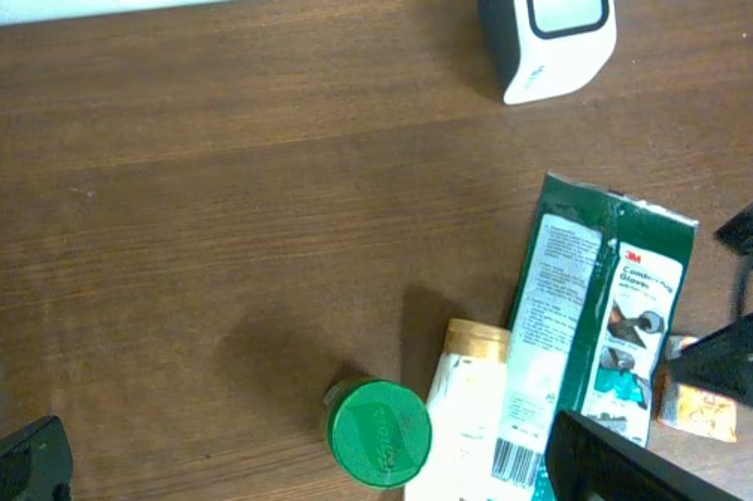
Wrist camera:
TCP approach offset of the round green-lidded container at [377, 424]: 16.3 centimetres
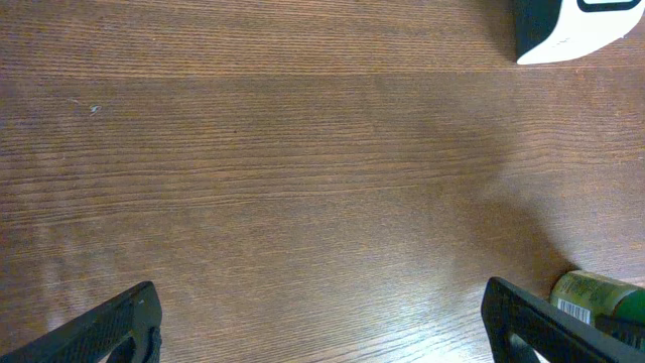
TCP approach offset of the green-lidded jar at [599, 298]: 15.0 centimetres
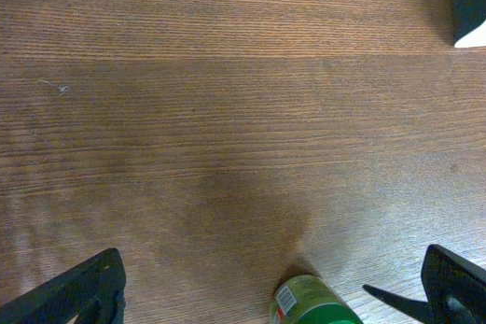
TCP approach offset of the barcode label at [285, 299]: 11.2 centimetres
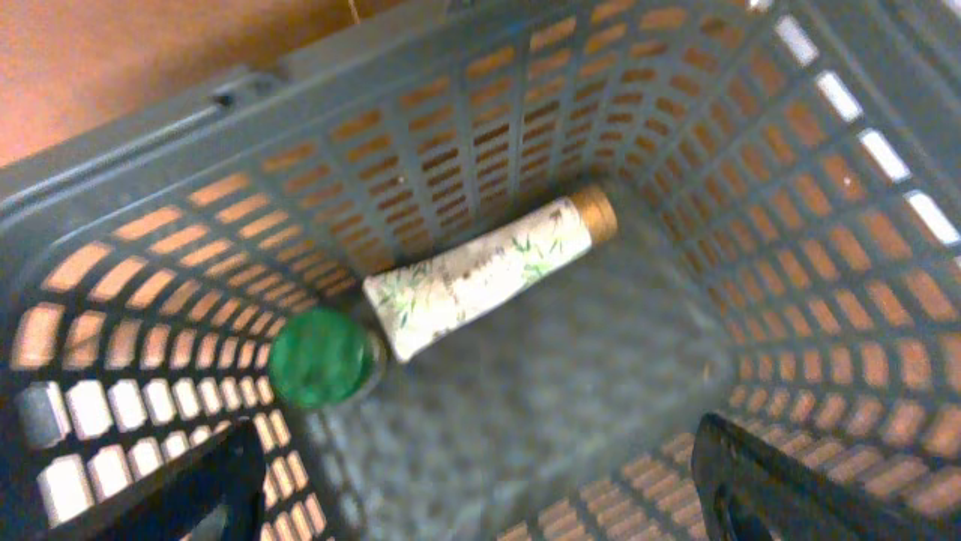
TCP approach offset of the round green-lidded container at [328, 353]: 20.2 centimetres
